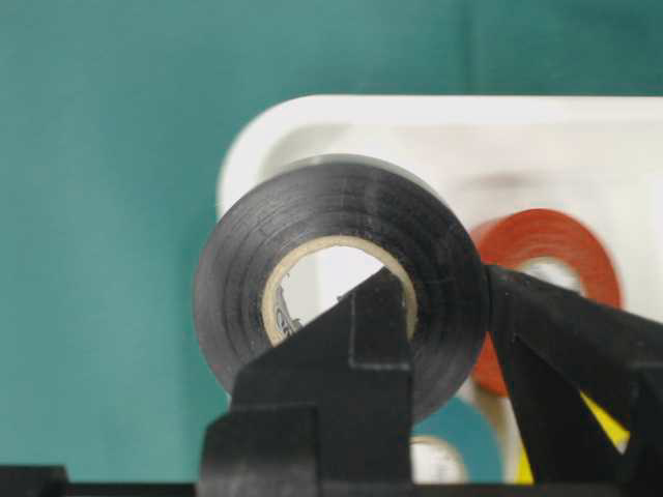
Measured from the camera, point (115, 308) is 22.9 centimeters away.
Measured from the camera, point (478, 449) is 24.2 centimeters away.
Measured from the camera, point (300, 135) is 21.7 centimeters away.
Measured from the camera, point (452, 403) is 23.9 centimeters away.
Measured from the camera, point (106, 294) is 22.8 centimeters away.
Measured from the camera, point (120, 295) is 22.9 centimeters away.
